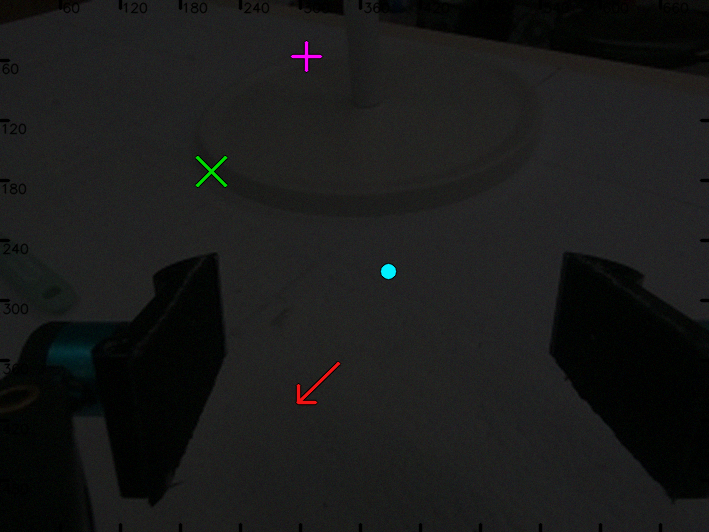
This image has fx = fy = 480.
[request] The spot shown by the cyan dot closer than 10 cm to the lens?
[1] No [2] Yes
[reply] [1]
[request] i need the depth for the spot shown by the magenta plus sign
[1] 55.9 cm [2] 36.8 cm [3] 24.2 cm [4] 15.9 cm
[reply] [2]
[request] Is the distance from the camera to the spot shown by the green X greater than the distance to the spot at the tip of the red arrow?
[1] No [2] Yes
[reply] [2]
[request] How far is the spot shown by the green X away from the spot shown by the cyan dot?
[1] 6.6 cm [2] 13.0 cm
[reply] [2]
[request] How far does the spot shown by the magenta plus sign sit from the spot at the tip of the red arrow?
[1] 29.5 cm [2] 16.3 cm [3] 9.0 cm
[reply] [1]
